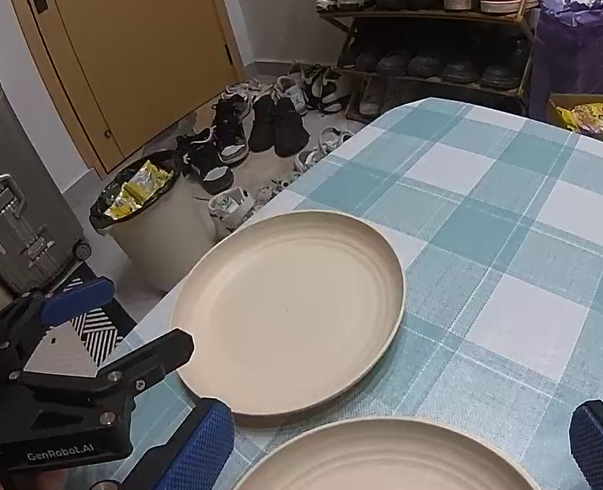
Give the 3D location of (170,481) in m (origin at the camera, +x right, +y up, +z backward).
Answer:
(-0.031, -0.049, -0.077)

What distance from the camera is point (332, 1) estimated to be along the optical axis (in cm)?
112.6

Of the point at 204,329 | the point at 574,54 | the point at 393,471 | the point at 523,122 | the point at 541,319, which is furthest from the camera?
the point at 574,54

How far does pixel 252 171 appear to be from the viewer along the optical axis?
137.9 centimetres

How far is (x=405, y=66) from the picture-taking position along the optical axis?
3.707 feet

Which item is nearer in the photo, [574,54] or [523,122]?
[523,122]

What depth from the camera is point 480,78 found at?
0.986 m

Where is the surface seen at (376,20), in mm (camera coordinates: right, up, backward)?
(210, 759, -1248)

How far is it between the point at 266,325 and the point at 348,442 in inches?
5.12

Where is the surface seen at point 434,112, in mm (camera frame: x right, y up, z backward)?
(169, 181, -522)

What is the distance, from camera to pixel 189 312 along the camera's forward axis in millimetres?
350

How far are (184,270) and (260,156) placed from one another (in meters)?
0.567

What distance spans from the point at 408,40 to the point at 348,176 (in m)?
0.944

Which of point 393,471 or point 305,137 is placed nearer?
point 393,471

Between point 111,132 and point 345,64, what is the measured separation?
3.628ft

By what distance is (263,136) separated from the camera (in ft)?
4.787

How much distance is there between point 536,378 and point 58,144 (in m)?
1.902

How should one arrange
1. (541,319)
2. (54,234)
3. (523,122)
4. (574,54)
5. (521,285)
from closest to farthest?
(541,319), (521,285), (523,122), (574,54), (54,234)

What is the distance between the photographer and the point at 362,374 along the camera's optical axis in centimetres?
25.6

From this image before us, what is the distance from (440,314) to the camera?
0.299m

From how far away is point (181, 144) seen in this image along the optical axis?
4.882 feet

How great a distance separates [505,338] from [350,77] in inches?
54.09

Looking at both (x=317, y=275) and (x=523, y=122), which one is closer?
(x=317, y=275)
